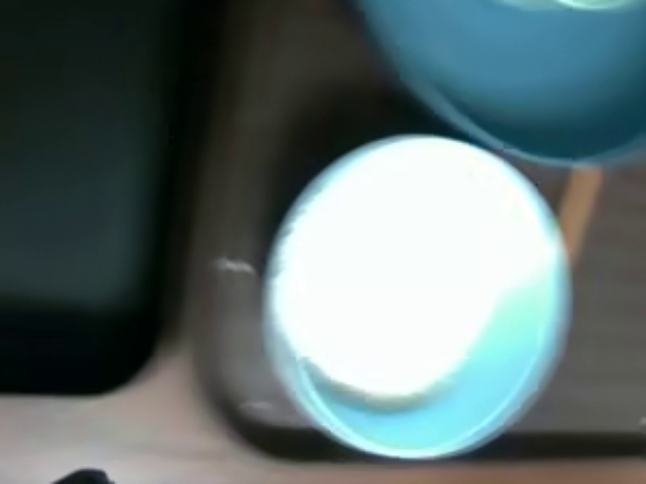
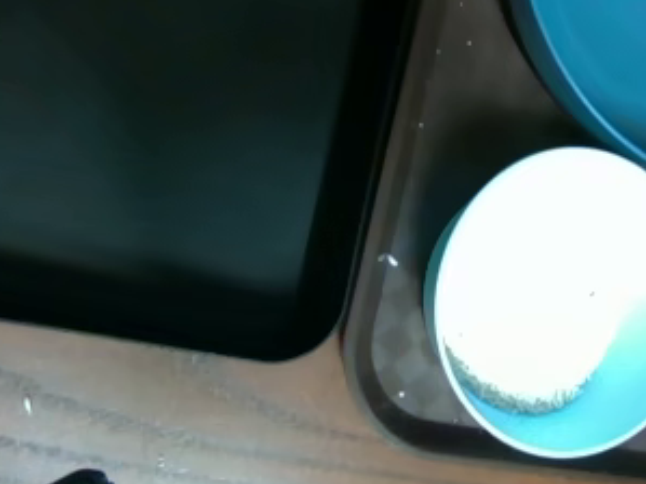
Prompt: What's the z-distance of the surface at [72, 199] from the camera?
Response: 26.6 centimetres

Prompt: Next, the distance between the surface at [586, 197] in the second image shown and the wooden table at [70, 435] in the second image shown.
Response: 21.6 centimetres

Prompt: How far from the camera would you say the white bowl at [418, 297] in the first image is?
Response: 29.8 centimetres

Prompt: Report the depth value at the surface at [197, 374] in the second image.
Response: 27.4 centimetres

